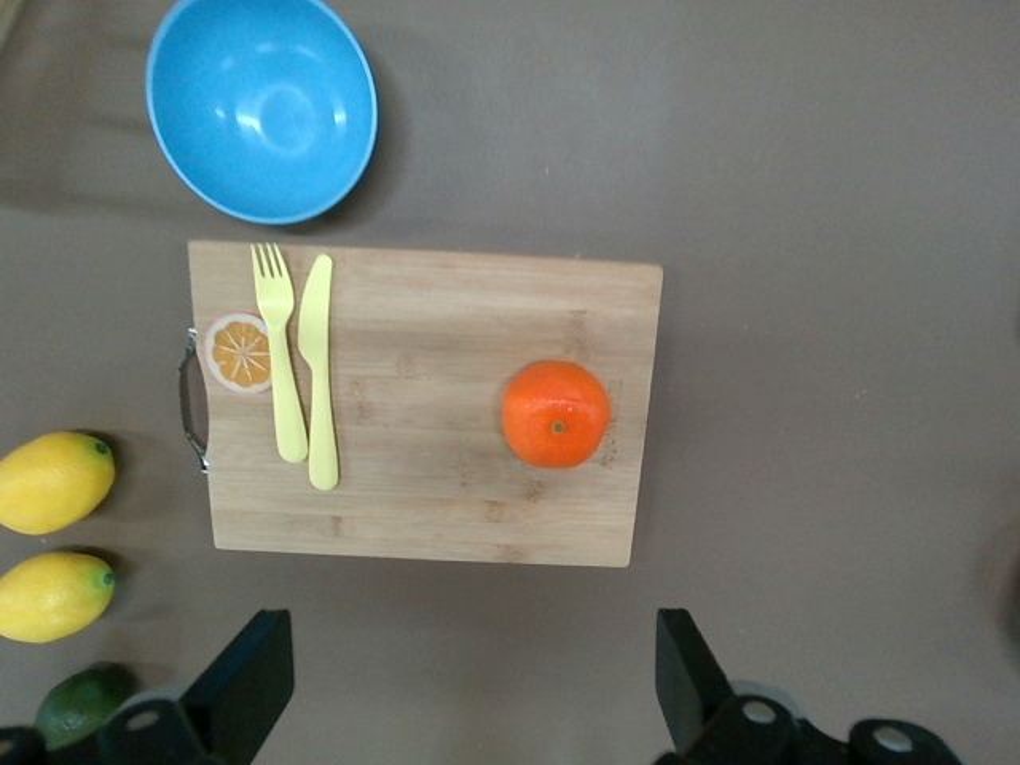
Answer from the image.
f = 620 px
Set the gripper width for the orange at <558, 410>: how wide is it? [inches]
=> Somewhere near 2.8 in.
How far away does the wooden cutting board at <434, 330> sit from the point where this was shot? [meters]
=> It's 0.437 m away.
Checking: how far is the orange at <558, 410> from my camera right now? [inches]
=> That's 15.6 in.
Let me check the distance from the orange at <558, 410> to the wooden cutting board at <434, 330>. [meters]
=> That's roughly 0.109 m.
